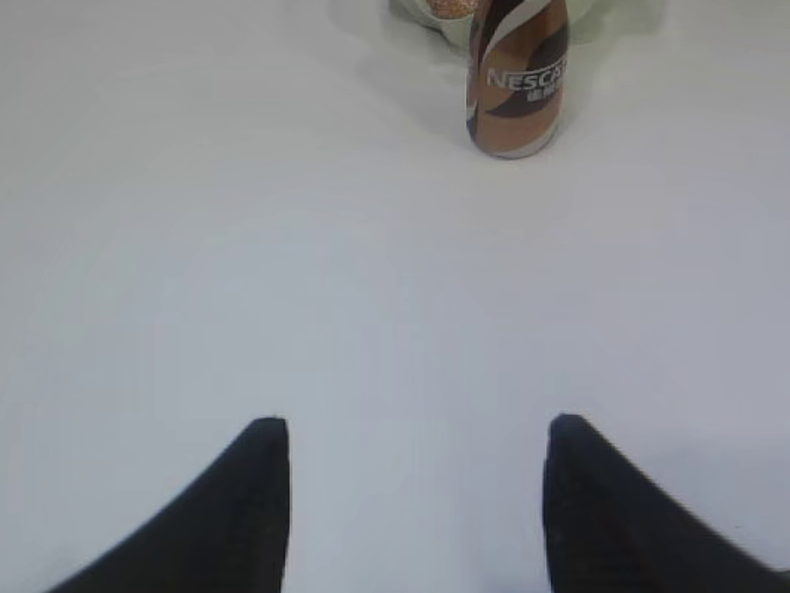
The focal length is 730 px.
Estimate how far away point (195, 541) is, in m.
0.081
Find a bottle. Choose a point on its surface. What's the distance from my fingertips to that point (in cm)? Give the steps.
Where the fingertips would meet: pixel (416, 469), depth ≈ 12.0 cm
Bottle: pixel (518, 26), depth ≈ 38.9 cm
Forward = object depth - fingertip depth = 38.9 - 12.0 = 26.9 cm
Right of the fingertips ≈ 6.0 cm
Down from the fingertips ≈ -16.5 cm
Total distance = √(forward² + right² + down²) = √(26.9² + 6.0² + (-16.5)²) = 32.1 cm
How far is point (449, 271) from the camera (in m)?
0.409
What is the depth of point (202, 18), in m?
0.567
